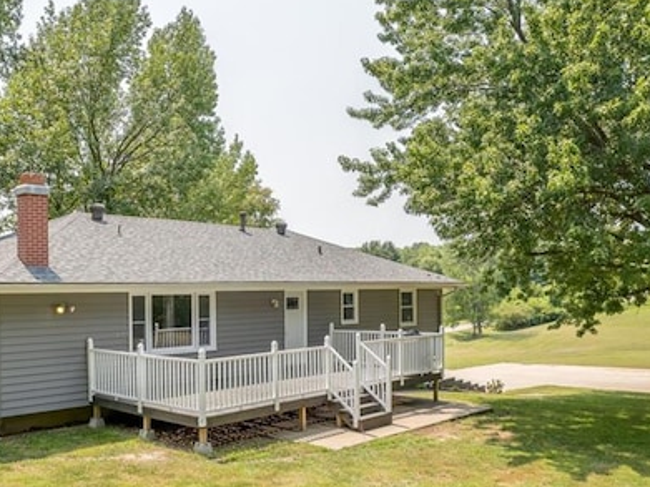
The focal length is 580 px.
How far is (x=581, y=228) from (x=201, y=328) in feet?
24.4

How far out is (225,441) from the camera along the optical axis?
9564 millimetres

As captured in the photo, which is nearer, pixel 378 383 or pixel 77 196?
pixel 378 383

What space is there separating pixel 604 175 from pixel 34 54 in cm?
2370

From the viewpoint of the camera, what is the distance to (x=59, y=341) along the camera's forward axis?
32.6ft

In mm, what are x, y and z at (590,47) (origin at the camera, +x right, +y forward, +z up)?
(4358, 10483, 3226)

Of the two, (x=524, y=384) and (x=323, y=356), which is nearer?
(x=323, y=356)

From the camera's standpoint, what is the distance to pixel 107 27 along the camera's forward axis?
25.0 metres

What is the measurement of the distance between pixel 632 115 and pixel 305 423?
744cm

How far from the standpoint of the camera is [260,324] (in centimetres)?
1341

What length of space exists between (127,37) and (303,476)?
79.4 feet

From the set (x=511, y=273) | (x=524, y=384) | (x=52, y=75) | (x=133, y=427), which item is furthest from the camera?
(x=52, y=75)

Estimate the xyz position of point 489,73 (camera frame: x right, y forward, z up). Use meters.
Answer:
(3.00, 11.46, 3.12)

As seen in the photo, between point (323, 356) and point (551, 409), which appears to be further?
point (551, 409)

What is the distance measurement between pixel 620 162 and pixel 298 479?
7748 millimetres

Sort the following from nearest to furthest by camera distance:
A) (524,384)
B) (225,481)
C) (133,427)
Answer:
1. (225,481)
2. (133,427)
3. (524,384)

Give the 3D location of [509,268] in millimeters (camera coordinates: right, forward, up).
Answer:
(3876, 12908, -568)

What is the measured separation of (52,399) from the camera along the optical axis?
9806 millimetres

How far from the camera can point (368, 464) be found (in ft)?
27.6

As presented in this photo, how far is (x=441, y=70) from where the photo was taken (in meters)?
13.5

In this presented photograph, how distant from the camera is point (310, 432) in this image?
404 inches

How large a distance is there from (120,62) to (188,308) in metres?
18.3

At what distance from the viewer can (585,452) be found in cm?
976
